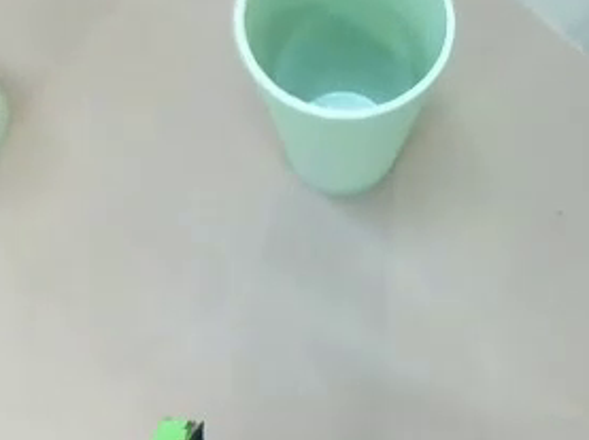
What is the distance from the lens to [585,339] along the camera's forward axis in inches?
16.83

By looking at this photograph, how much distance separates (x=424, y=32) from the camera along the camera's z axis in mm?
340

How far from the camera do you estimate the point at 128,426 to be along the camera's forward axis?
430mm

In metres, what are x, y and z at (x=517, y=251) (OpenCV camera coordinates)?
(0.132, 0.019, 0.441)

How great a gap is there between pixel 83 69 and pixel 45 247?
117 mm

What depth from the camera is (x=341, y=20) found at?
0.376 meters

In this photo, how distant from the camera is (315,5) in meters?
0.358

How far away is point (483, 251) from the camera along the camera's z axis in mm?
442

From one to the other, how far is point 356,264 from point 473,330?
7.8 centimetres

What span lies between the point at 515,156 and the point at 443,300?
10.1 cm

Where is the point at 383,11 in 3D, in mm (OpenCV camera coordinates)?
(42, -100, 357)

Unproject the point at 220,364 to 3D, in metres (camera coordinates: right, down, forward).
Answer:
(-0.043, 0.083, 0.435)

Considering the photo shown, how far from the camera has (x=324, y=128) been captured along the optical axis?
1.010 ft

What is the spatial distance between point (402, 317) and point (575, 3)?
4.135 ft

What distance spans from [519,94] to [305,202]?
0.152 metres

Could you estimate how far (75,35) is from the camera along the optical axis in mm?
484

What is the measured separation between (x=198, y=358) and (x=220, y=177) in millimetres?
108

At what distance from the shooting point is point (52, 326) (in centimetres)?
44.5
